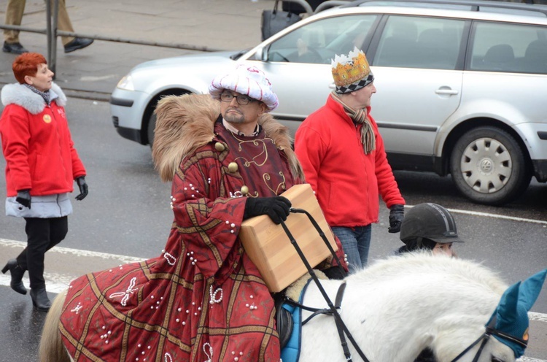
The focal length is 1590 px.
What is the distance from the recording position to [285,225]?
665cm

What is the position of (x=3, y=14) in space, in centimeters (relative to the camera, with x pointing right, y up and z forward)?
(-596, 366, 3500)

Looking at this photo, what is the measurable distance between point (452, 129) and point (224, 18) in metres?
18.9

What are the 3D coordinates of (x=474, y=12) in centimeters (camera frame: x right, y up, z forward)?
(216, 182, 1706)

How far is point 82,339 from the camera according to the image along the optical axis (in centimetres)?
722

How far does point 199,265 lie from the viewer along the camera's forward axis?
260 inches

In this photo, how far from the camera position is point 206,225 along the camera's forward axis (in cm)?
646

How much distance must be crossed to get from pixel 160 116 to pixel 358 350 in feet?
5.95

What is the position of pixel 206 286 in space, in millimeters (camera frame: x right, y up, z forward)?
(-287, -448, 6738)

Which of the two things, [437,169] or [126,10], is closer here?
[437,169]

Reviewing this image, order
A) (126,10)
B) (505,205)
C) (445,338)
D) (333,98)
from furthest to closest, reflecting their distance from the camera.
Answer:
(126,10)
(505,205)
(333,98)
(445,338)

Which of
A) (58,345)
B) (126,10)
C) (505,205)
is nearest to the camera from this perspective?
(58,345)

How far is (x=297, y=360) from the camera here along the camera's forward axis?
20.5ft

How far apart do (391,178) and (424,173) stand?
357 inches

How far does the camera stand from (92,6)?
36.7 metres

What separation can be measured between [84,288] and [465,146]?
972cm

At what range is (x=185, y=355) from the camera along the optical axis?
22.0 feet

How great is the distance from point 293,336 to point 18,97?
17.9ft

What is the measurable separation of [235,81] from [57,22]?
21.3m

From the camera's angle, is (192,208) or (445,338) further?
(192,208)

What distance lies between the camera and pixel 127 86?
19.2 meters

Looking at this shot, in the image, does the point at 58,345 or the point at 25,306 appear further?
the point at 25,306

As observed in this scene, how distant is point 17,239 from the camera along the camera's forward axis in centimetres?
1429
